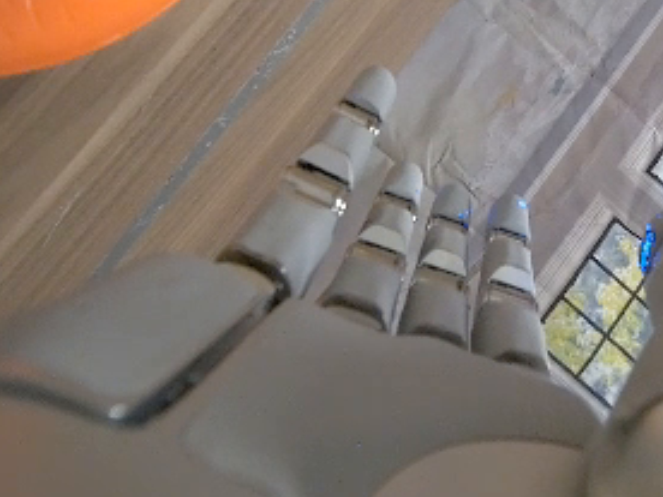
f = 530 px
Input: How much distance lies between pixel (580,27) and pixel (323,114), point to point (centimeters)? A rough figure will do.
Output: Looks like 33 centimeters.
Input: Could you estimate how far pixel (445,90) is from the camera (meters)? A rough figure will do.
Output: It's 0.59 meters away.
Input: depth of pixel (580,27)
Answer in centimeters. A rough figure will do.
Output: Its depth is about 56 centimeters.
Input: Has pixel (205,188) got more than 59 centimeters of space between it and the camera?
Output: No.
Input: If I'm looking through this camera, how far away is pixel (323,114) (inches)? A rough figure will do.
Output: Roughly 19 inches.
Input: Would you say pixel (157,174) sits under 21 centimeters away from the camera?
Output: No.
